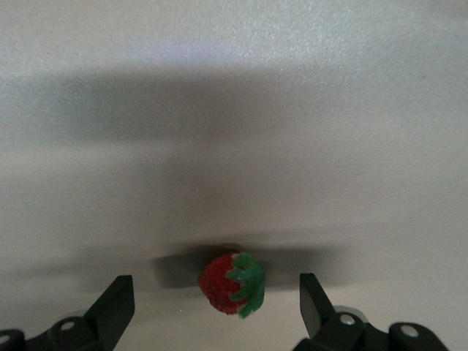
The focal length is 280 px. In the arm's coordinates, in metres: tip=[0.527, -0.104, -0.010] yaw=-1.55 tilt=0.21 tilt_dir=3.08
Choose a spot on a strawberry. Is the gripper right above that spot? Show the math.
Strawberry: at (227, 284)
Going straight down, the gripper lands at: (217, 279)
Offset right in the image ≈ 0.007 m
Offset up in the image ≈ 0.012 m
Image right, in the arm's axes = (cos(yaw), sin(yaw)) = (cos(-1.55), sin(-1.55)) = (0.021, -1.000)
Image up, in the arm's axes = (-sin(yaw), cos(yaw)) = (1.000, 0.021)
Move = offset right · image right + offset up · image up = 0.007 · (0.021, -1.000) + 0.012 · (1.000, 0.021) = (0.012, -0.007) m
Goal = tip + move = (0.527, -0.104) + (0.012, -0.007) = (0.539, -0.111) m
Distance to move = √(0.012² + (-0.007)²) = 0.014 m
Lined up (within 0.02 m)? 0.014 < 0.02, so yes
